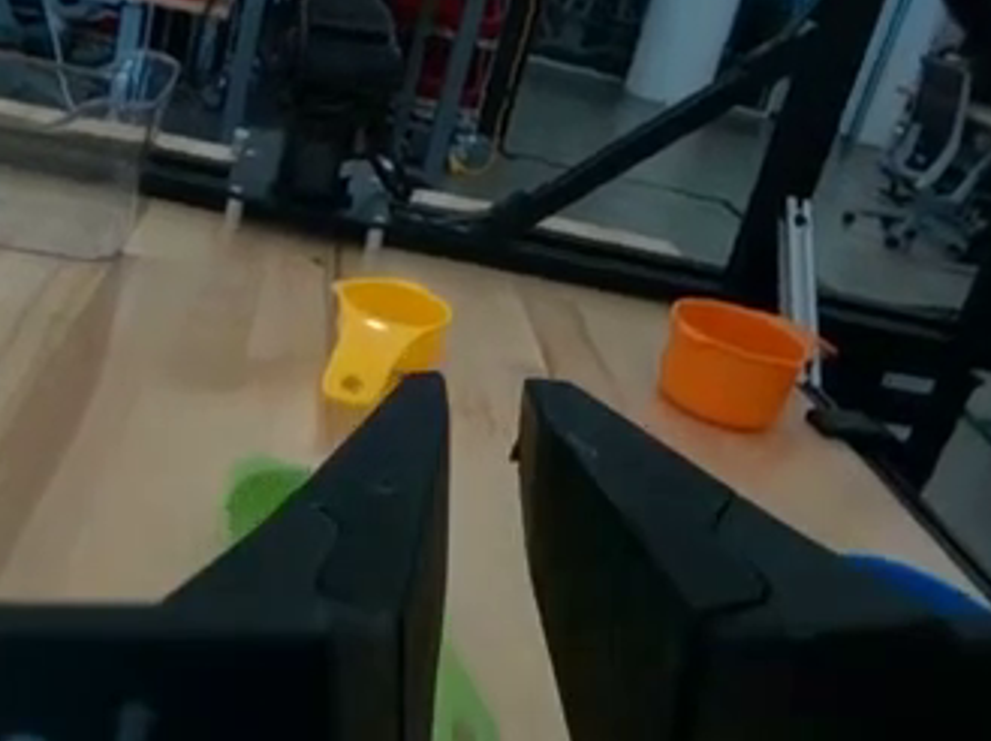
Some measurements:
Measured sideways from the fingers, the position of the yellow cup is 17 mm to the left.
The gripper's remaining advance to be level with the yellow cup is 378 mm.
